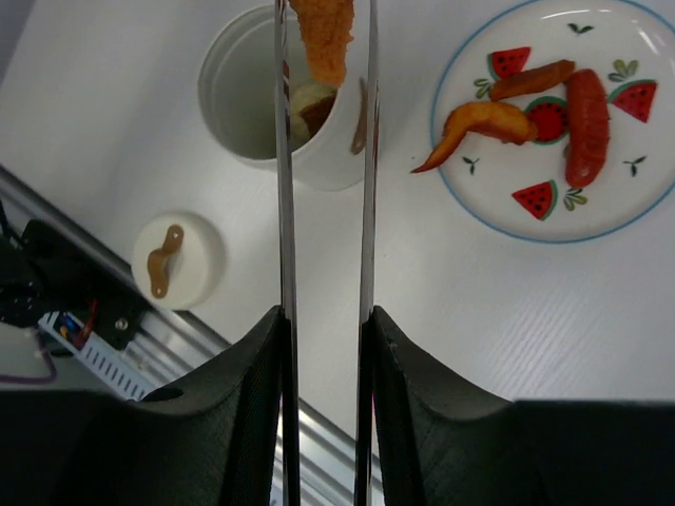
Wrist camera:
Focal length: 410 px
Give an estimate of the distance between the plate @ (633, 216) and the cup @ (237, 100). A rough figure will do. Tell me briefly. The distance is about 0.33 meters.
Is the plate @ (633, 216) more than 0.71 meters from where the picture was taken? No
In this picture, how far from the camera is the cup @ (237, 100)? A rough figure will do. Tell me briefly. About 0.32 meters from the camera.
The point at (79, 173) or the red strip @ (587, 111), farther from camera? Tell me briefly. The point at (79, 173) is deeper.
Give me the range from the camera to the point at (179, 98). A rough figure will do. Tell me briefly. 0.46 meters or so.
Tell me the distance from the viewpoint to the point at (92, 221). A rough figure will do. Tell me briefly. It's roughly 0.50 meters from the lens.
